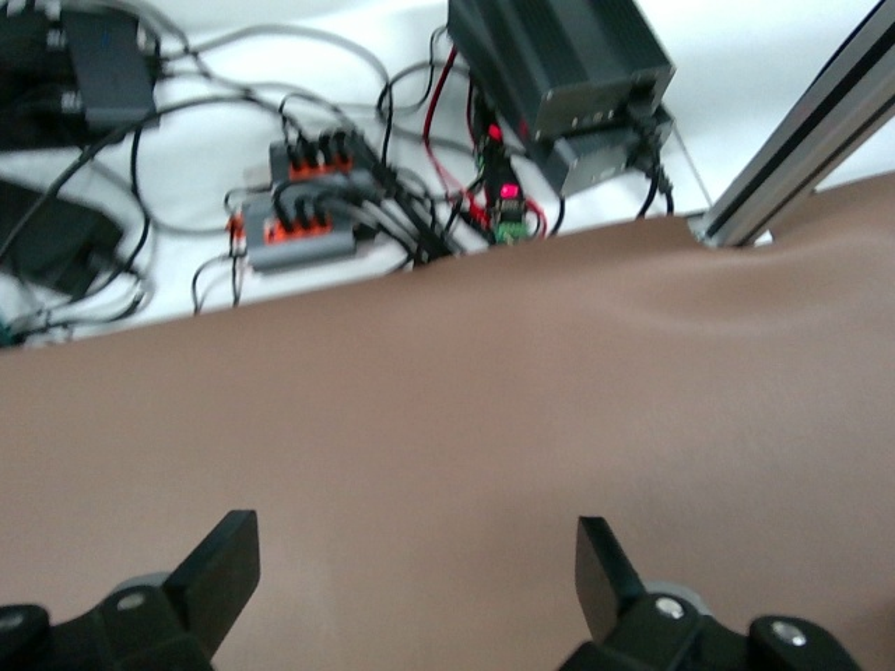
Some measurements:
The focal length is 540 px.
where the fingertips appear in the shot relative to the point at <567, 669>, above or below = above
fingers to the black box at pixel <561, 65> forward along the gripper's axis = 31 cm
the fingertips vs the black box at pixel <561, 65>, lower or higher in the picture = lower
